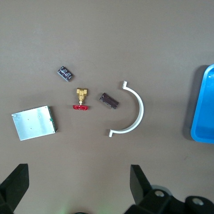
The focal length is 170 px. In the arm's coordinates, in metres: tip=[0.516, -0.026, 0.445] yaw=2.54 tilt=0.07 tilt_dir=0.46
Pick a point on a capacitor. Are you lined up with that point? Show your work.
Capacitor: at (108, 101)
Where the gripper would land: (91, 107)
Offset right in the picture ≈ 0.060 m
Offset up in the picture ≈ 0.026 m
Picture right, in the arm's axes = (cos(yaw), sin(yaw)) = (cos(2.54), sin(2.54)) = (-0.824, 0.566)
Picture up, in the arm's axes = (-sin(yaw), cos(yaw)) = (-0.566, -0.824)
Move = offset right · picture right + offset up · picture up = 0.060 · (-0.824, 0.566) + 0.026 · (-0.566, -0.824) = (-0.064, 0.013) m
Goal = tip + move = (0.516, -0.026) + (-0.064, 0.013) = (0.452, -0.013) m
Distance to move = √((-0.064)² + 0.013²) = 0.065 m
Lined up (within 0.02 m)? 0.065 ≥ 0.02, so no
